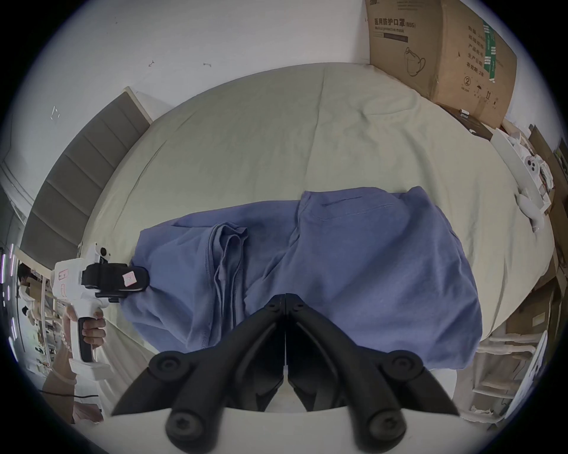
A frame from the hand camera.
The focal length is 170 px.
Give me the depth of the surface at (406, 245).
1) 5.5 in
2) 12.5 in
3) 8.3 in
1
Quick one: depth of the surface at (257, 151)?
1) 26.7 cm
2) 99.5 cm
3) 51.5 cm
1
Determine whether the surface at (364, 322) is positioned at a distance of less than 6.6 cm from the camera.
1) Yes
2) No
2
